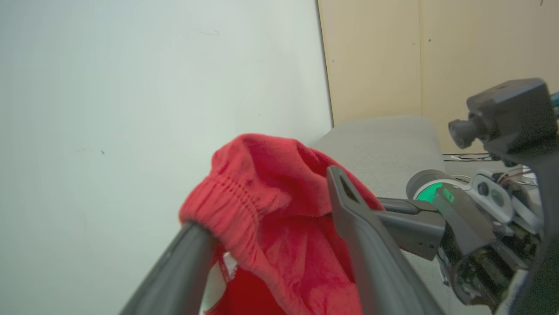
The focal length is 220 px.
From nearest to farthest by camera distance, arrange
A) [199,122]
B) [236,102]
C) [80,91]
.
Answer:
[80,91] → [199,122] → [236,102]

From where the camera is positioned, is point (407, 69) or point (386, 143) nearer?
point (386, 143)

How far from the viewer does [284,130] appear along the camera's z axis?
111.1 centimetres

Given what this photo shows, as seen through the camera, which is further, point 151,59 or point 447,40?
point 447,40

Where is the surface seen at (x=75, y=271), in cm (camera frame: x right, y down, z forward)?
(-38.1, 21.2, 38.3)

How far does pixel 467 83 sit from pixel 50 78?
163.3 cm

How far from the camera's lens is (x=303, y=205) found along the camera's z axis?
147 mm

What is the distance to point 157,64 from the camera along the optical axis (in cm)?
56.0

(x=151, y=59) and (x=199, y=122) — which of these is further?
(x=199, y=122)

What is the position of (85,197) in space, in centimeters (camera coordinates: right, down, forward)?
(-37.5, 7.6, 41.2)

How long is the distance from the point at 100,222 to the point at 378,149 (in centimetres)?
84.3

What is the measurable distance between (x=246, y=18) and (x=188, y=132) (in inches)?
21.86

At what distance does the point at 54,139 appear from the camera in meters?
0.378

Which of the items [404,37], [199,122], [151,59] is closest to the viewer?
[151,59]

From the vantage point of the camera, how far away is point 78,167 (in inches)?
15.97

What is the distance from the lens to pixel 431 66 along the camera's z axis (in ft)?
3.966

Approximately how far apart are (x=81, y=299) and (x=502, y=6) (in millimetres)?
1861

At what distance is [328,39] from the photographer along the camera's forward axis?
1.361m

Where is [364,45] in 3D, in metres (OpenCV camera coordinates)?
(0.499, -0.651, 1.309)

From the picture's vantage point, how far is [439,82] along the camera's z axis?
1212mm

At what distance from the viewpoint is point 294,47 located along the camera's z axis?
125.7cm

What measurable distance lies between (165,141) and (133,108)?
10.5 centimetres

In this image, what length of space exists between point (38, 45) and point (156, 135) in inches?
10.22
